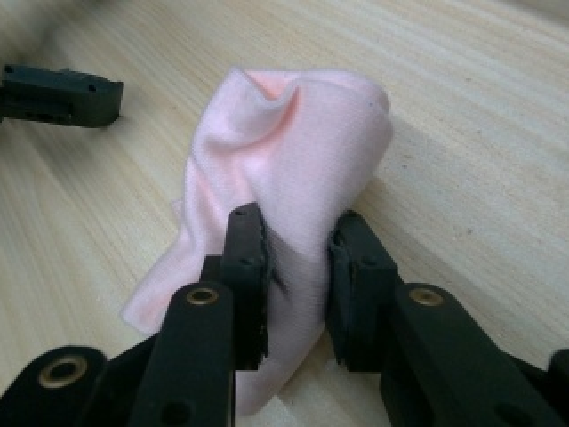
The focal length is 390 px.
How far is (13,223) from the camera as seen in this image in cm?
15.7

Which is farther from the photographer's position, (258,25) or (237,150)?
(258,25)

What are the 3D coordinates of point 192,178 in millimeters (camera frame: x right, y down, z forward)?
(-25, -10, 105)

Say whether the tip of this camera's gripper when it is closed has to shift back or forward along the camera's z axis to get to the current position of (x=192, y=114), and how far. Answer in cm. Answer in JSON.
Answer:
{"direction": "forward", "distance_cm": 3.1}

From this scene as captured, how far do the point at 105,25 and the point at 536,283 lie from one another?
0.191 m

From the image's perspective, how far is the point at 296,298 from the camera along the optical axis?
0.087m

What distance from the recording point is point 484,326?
0.101 meters

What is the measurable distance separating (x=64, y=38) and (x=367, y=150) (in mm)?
169

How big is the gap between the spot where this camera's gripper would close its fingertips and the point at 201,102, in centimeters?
6.6

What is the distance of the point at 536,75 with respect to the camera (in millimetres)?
113

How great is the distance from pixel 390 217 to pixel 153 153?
0.293 feet

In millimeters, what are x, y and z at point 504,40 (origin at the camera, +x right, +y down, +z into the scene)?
(65, -51, 118)

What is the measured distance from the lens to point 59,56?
17.5cm

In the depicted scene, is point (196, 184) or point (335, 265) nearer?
point (335, 265)

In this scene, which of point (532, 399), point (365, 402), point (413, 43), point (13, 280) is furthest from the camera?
point (13, 280)

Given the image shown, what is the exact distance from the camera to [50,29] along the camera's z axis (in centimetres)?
18.2

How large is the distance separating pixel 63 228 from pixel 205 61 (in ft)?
0.285

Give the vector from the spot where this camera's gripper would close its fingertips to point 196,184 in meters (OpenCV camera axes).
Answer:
(-0.025, -0.014, -0.008)

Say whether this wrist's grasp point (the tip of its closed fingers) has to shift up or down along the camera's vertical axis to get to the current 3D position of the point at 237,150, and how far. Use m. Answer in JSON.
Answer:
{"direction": "up", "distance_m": 0.023}

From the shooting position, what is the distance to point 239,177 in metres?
0.100

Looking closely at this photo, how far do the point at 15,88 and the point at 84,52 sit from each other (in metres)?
0.046

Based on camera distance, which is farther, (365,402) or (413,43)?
(413,43)

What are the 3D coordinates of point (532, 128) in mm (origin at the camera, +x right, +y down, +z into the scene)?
(68, -23, 110)

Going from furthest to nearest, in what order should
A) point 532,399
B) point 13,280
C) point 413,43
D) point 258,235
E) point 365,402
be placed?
point 13,280, point 413,43, point 365,402, point 258,235, point 532,399

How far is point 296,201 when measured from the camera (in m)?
0.087

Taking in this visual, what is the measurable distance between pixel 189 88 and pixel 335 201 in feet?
0.297

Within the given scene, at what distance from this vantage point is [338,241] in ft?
0.279
